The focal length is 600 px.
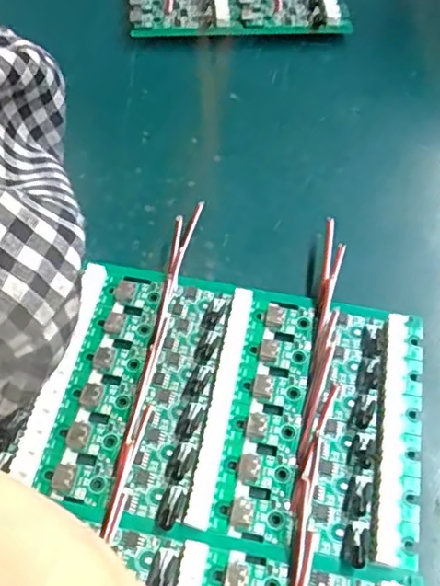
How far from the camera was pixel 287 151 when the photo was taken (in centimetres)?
30.4

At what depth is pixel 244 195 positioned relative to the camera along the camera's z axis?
289mm

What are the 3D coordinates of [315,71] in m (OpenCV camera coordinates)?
(0.052, -0.122, 0.335)

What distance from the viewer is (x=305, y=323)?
24.4 centimetres

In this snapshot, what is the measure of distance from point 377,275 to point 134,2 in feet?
0.724

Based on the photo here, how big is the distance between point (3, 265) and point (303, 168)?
0.561ft

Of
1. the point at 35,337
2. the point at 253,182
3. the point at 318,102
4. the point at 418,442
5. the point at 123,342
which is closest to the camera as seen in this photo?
the point at 35,337

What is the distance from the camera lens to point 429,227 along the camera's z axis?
275mm

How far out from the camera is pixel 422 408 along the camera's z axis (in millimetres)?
225

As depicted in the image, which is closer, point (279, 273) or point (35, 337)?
point (35, 337)

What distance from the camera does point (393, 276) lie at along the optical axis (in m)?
0.263

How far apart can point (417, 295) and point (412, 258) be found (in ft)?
0.069

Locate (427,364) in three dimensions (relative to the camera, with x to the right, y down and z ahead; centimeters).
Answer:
(8.3, 2.9, 23.6)

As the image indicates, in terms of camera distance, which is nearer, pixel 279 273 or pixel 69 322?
pixel 69 322

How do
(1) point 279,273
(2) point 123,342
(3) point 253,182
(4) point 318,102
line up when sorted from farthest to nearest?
1. (4) point 318,102
2. (3) point 253,182
3. (1) point 279,273
4. (2) point 123,342

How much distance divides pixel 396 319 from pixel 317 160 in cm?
10.3

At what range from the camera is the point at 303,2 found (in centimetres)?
35.1

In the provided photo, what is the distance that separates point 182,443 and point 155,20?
246mm

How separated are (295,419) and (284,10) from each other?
247 mm

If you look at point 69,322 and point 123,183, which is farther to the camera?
point 123,183

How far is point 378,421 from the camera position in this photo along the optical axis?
0.718ft

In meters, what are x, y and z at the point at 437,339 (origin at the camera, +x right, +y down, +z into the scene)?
(0.089, 0.019, 0.243)

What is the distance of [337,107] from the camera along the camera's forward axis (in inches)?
12.74
